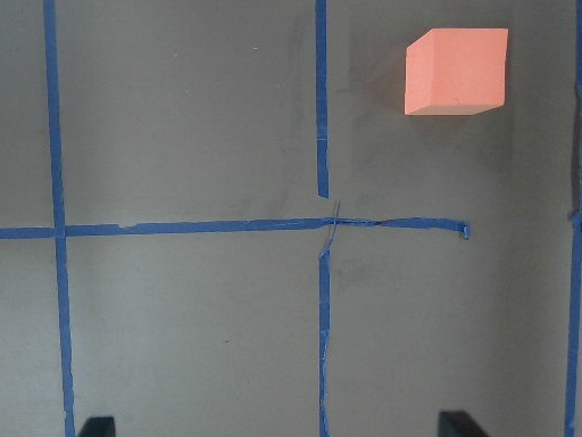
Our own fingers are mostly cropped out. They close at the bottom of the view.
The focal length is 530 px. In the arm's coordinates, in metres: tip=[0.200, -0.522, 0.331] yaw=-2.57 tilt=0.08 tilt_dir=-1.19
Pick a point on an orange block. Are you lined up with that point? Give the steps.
Orange block: pixel (455, 64)
Where the gripper would land: (245, 289)
Gap right in the picture ≈ 0.168 m
Gap up in the picture ≈ 0.183 m
Picture right, in the arm's axes = (cos(yaw), sin(yaw)) = (cos(-2.57), sin(-2.57)) = (-0.841, -0.541)
Picture up, in the arm's axes = (-sin(yaw), cos(yaw)) = (0.541, -0.841)
Move = gap right × picture right + gap up × picture up = 0.168 × (-0.841, -0.541) + 0.183 × (0.541, -0.841) = (-0.042, -0.245) m
Target = tip + move = (0.200, -0.522) + (-0.042, -0.245) = (0.158, -0.767) m
Length of the move = √((-0.042)² + (-0.245)²) = 0.249 m
Lined up (within 0.02 m)? 0.249 ≥ 0.02, so no
